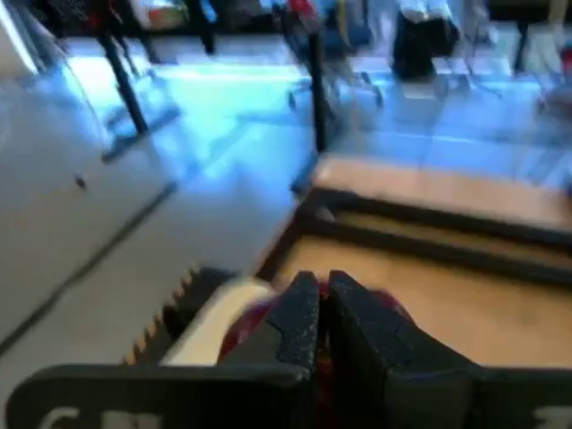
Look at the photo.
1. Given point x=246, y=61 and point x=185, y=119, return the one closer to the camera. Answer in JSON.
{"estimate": "point x=185, y=119"}
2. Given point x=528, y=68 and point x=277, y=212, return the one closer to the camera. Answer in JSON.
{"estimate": "point x=277, y=212"}
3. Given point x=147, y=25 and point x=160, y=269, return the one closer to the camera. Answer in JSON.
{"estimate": "point x=160, y=269"}
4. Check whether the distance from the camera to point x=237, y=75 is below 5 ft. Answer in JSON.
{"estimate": false}
